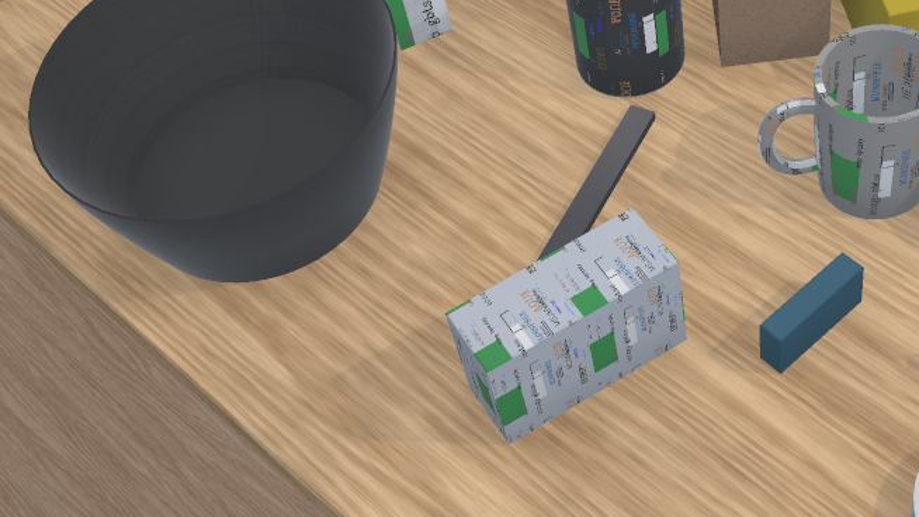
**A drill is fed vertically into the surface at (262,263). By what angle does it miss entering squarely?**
71°

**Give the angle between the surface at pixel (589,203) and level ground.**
1°

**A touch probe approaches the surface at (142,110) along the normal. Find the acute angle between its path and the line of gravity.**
71°

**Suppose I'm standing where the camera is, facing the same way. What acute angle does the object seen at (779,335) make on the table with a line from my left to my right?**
40°

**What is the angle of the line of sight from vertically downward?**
37°

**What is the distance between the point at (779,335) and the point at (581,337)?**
4.4 inches

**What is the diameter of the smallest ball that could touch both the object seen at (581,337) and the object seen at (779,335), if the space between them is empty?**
1.8 inches

